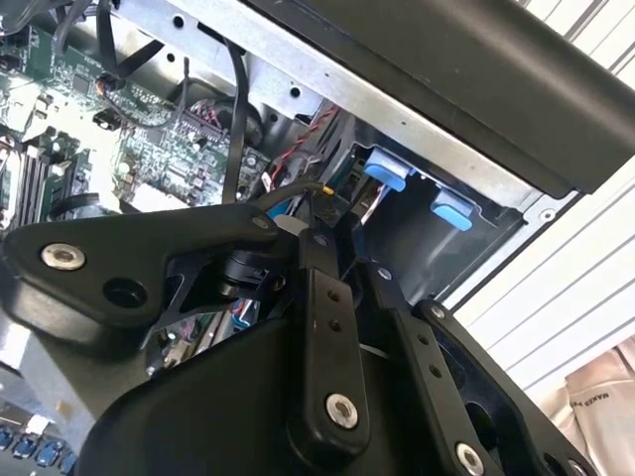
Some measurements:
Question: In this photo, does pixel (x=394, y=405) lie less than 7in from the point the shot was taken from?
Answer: Yes

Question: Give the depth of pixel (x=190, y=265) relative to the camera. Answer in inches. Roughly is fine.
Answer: Looks like 4in.

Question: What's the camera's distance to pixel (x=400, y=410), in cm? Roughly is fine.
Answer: About 8cm from the camera.

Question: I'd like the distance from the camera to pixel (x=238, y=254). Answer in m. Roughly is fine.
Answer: Around 0.10m.

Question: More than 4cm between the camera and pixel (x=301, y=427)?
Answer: Yes

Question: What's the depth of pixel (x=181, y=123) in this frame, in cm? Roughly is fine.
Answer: Depth: 29cm.

